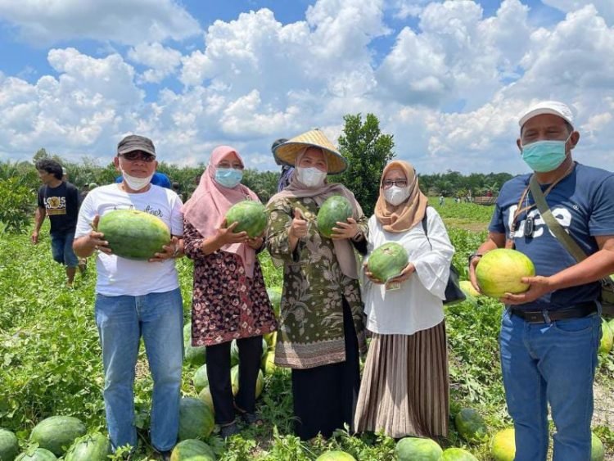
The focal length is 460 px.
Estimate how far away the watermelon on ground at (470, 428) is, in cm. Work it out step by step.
Endpoints: (470, 408), (470, 442)
Physical size: about 27.3 cm
Size in the image = 442 - 408 = 34 px
Distance = focal length * physical size / size in the image = 460 * 27.3 / 34 = 369.4 cm
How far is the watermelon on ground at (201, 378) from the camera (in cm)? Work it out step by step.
Endpoints: (205, 364), (197, 392)
Physical size: about 26.8 cm
Size in the image = sqrt((205 - 197)^2 + (392 - 364)^2) = 29 px
Distance = focal length * physical size / size in the image = 460 * 26.8 / 29 = 425.1 cm
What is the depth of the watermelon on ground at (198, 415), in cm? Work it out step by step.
Endpoints: (196, 397), (196, 438)
Physical size: about 31.2 cm
Size in the image = 438 - 397 = 41 px
Distance = focal length * physical size / size in the image = 460 * 31.2 / 41 = 350.0 cm
